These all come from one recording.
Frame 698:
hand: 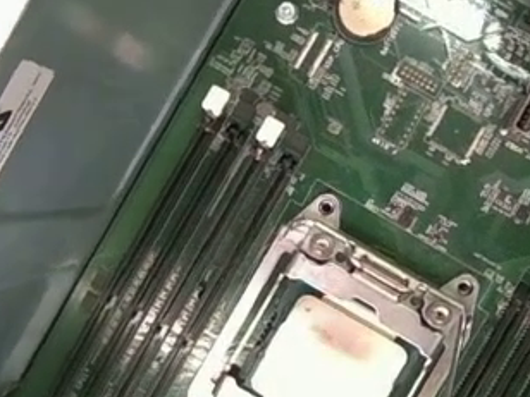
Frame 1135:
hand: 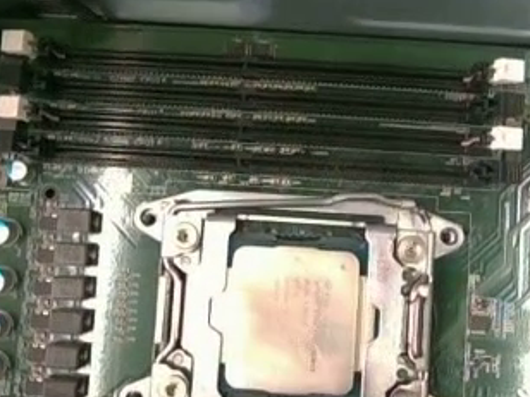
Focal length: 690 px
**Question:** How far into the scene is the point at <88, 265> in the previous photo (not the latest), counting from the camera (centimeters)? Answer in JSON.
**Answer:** {"estimate_cm": 24.3}

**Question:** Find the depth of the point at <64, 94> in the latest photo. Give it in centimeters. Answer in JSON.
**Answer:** {"estimate_cm": 21.5}

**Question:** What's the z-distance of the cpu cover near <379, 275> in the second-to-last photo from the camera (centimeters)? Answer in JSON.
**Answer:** {"estimate_cm": 23.2}

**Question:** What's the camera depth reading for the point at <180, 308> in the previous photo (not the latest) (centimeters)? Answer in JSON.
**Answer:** {"estimate_cm": 24.1}

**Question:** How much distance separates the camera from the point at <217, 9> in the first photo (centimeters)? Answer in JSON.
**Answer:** {"estimate_cm": 23.2}

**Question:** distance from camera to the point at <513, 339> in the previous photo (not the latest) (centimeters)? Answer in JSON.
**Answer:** {"estimate_cm": 23.4}

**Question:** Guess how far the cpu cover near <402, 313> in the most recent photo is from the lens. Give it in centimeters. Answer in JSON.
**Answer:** {"estimate_cm": 20.4}

